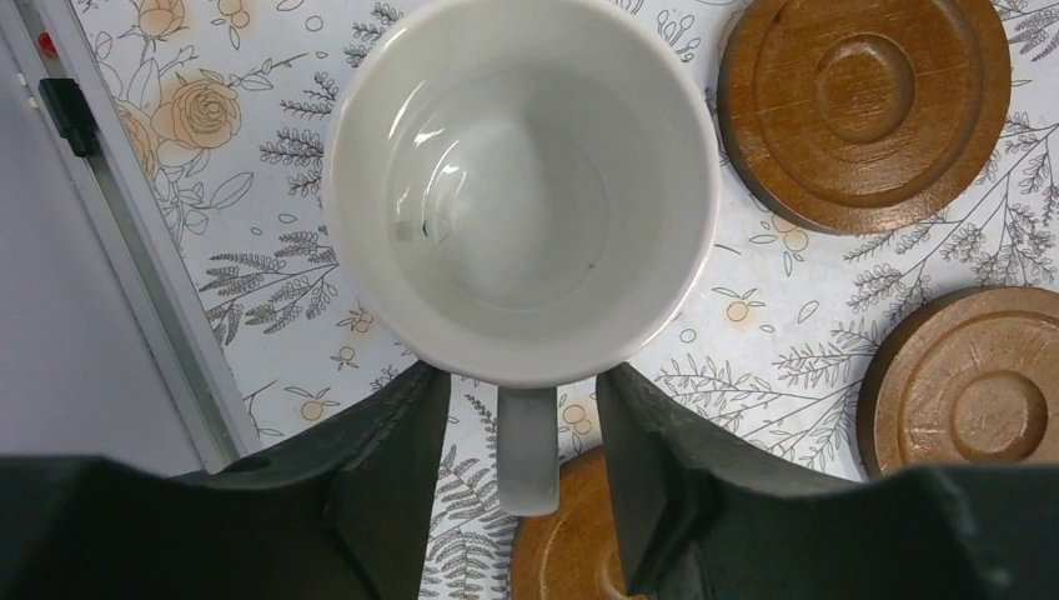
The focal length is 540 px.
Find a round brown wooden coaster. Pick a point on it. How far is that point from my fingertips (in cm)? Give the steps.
Where the fingertips would meet: at (524, 373), depth: about 14.9 cm
Round brown wooden coaster: at (866, 86), depth: about 20.6 cm
Ahead = object depth - fingertip depth = 20.6 - 14.9 = 5.7 cm
Right of the fingertips: about 13.2 cm
Down from the fingertips: about -10.4 cm
Total distance = sqrt(ahead^2 + right^2 + down^2) = sqrt(5.7^2 + 13.2^2 + (-10.4)^2) = 17.7 cm
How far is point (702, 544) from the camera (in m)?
0.06
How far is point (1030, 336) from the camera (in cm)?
21.4
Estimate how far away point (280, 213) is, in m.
0.21
